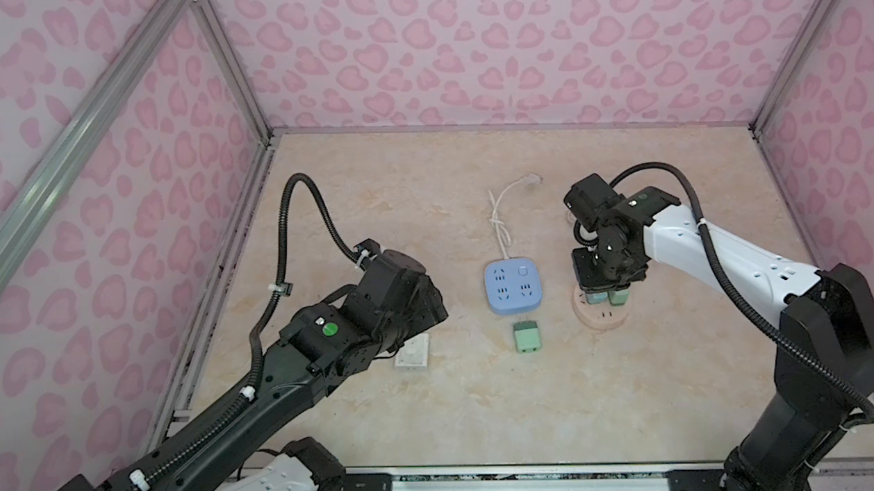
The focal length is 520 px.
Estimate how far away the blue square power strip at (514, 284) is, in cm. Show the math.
Actual size ~ 9.6 cm
Edges: (509, 258), (518, 310)
Size in the image = sqrt((518 - 509)**2 + (310 - 258)**2) = 53 px
Distance = focal length * actual size / size in the image = 520 * 9.6 / 53 = 94.2 cm
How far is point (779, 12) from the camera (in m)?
1.036
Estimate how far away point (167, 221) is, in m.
0.926
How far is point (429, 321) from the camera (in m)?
0.695
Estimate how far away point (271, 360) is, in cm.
51.4
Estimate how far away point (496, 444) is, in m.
0.806
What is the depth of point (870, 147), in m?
0.928
